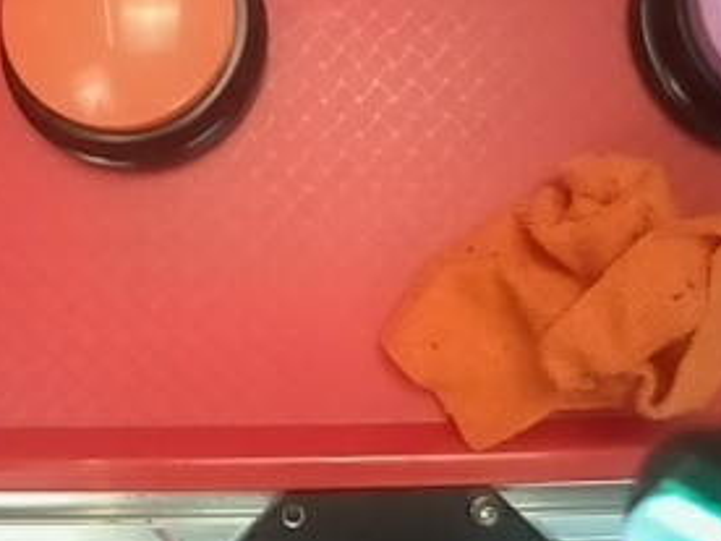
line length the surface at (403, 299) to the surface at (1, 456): 135 millimetres
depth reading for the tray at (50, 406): 272 millimetres
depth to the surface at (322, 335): 279 millimetres
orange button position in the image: (126, 16)
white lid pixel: Not in the image
